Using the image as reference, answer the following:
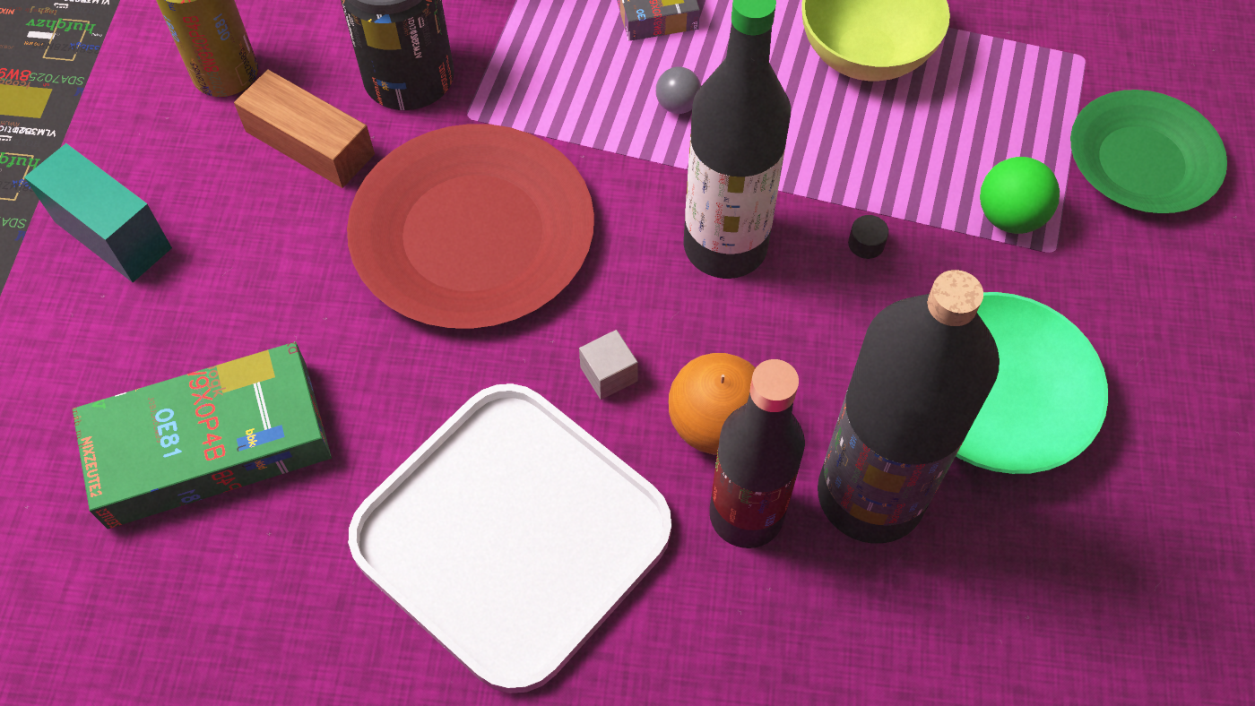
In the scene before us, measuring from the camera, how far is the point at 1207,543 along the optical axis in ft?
3.36

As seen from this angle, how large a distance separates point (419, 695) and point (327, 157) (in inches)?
18.96

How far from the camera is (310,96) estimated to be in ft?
3.89

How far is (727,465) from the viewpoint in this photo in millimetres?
914

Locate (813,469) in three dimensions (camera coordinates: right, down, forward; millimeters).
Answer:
(151, 94, 1056)

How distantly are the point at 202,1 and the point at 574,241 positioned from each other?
0.39 meters

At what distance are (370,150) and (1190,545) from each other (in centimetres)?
78.1

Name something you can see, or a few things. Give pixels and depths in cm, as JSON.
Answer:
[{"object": "box", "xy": [199, 435], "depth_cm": 102.6}]

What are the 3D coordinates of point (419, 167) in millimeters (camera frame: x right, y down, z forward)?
(-190, -170, 1187)

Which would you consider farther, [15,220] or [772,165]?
[15,220]

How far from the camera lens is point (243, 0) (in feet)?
4.27

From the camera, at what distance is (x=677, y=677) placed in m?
0.97

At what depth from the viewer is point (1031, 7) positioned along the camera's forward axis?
129.5cm

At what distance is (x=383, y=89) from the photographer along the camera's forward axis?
120.4 cm

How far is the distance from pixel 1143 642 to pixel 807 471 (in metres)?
0.28

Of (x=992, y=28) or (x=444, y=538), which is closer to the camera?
(x=444, y=538)

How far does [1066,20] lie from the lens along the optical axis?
4.224 ft

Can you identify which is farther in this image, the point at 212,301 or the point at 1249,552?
the point at 212,301
